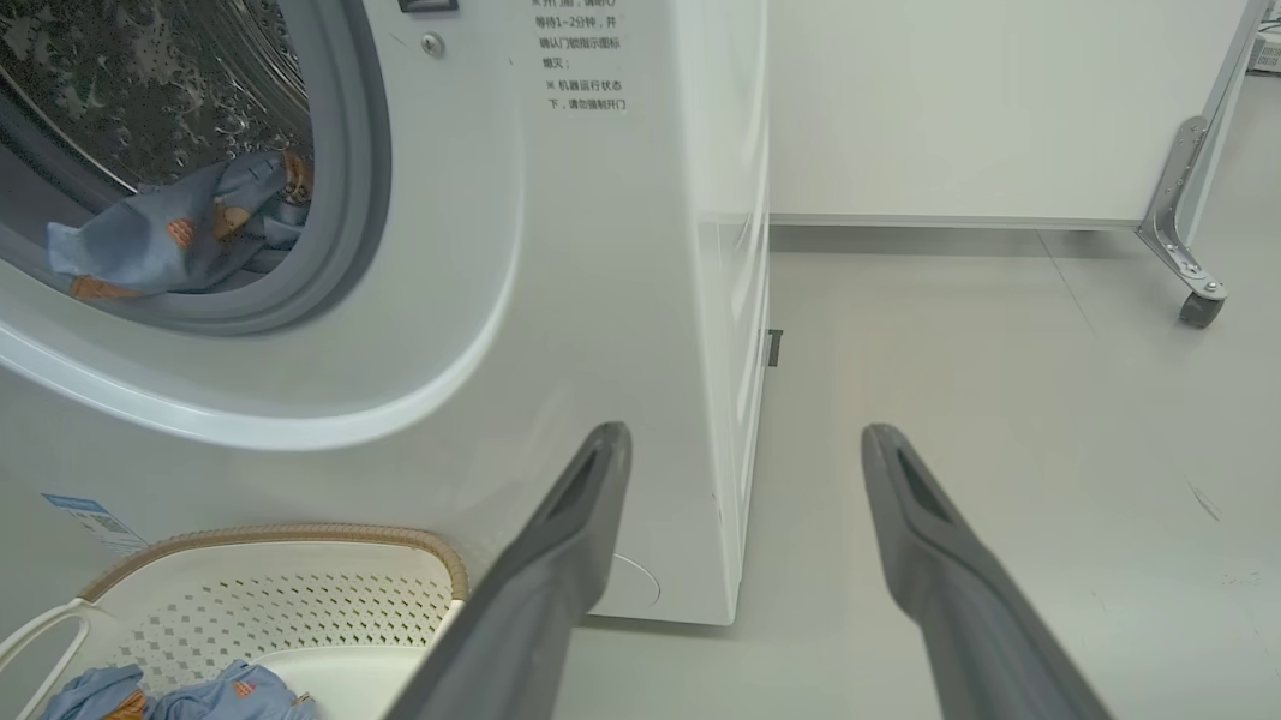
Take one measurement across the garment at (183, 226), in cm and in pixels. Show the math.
Physical size ≈ 6.2 cm
Endpoints: (169, 185), (205, 288)
Size in the image = √((205 − 169)² + (288 − 185)²) = 109 px
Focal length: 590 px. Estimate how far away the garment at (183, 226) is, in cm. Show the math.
Distance = focal length × physical size ÷ size in the image = 590 × 6.2 ÷ 109 = 33.6 cm
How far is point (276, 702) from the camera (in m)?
0.424
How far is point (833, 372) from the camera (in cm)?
73.2
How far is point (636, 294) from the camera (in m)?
0.259
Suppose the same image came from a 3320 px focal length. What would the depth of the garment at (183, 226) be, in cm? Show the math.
Distance = focal length × physical size ÷ size in the image = 3320 × 6.2 ÷ 109 = 188.8 cm
